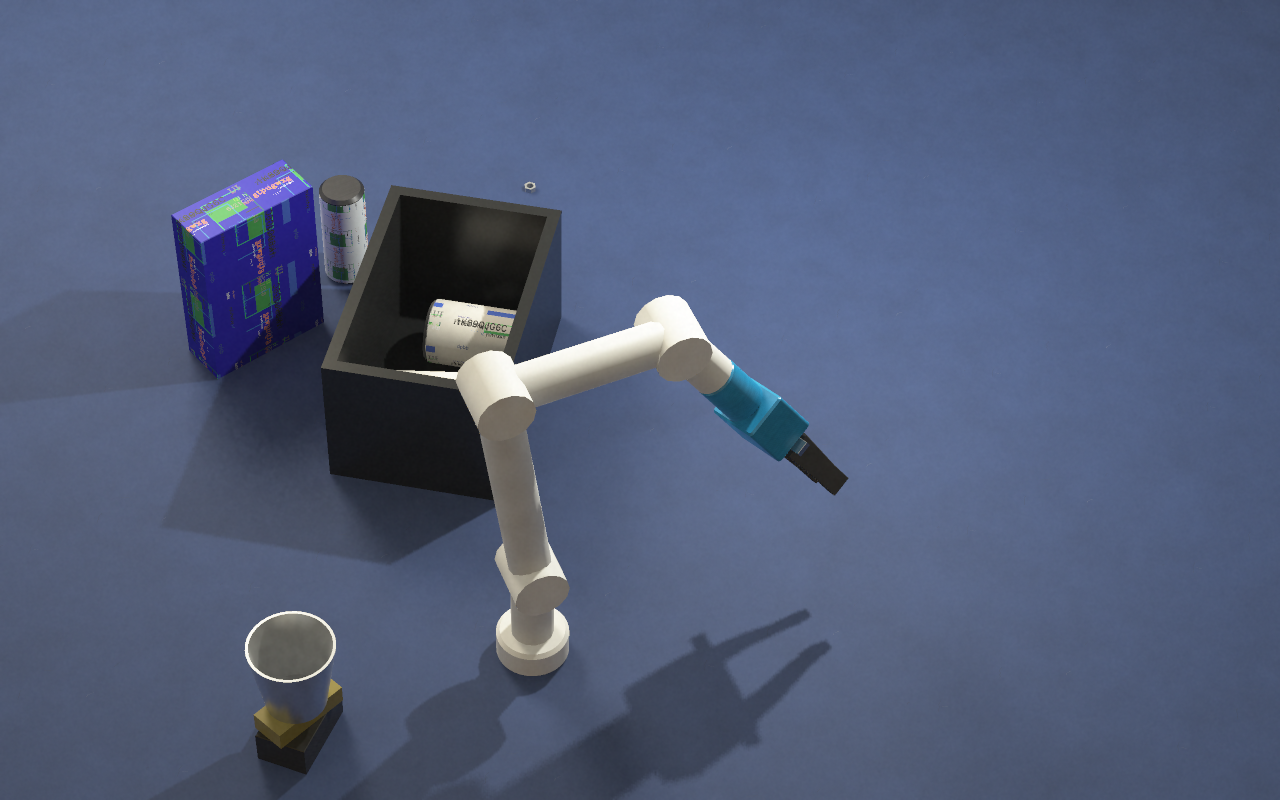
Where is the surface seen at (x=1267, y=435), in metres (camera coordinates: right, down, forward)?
(0.718, 0.041, 3.202)

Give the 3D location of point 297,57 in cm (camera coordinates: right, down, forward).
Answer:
(-44.4, -44.4, 363.0)

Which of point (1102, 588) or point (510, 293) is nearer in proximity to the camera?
point (1102, 588)

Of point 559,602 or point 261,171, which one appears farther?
point 261,171

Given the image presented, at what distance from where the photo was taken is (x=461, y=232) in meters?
3.224

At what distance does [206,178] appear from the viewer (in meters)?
3.464

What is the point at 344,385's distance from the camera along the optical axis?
3.019m

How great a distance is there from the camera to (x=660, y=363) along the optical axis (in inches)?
108.24

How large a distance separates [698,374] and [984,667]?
1.534 ft

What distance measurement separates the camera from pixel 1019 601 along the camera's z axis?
119.05 inches

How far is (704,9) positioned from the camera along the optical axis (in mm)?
3717

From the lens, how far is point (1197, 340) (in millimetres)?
3306

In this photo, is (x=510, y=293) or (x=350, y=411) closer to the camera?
(x=350, y=411)

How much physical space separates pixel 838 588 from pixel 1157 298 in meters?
0.612

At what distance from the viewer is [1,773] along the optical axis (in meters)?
2.838

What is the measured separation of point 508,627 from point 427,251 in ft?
1.743

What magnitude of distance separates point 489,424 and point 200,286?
24.52 inches
